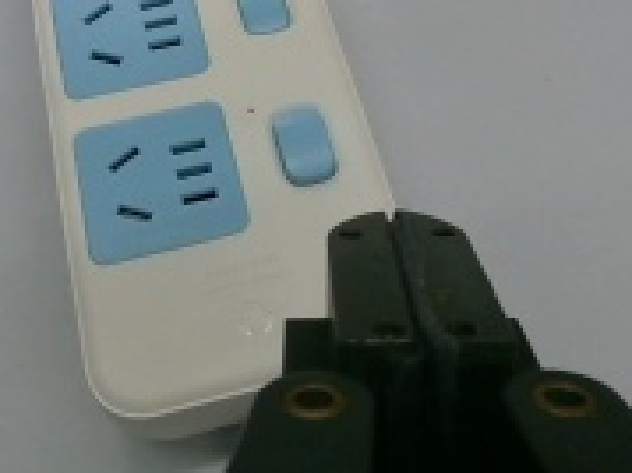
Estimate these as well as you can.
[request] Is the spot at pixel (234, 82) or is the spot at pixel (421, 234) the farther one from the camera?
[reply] spot at pixel (234, 82)
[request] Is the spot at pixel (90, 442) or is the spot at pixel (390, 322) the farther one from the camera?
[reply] spot at pixel (90, 442)
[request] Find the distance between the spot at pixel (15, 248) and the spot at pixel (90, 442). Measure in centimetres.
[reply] 5.4
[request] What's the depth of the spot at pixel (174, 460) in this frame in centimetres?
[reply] 17.2
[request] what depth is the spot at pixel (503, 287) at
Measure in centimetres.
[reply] 18.7
